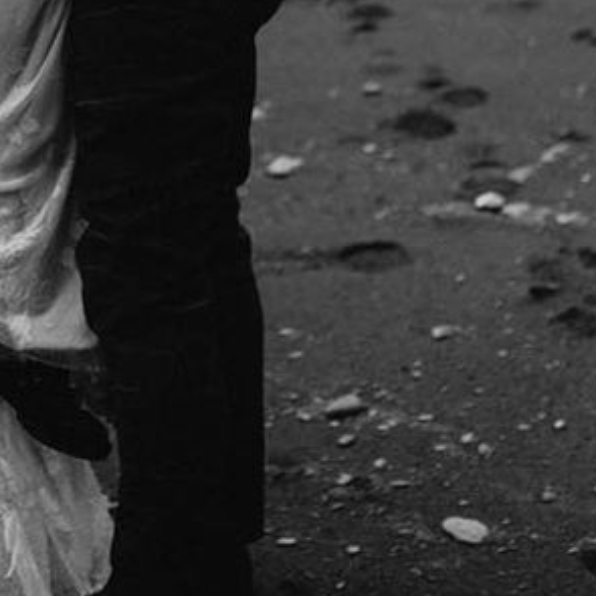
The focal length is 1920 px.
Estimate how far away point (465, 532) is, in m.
2.957
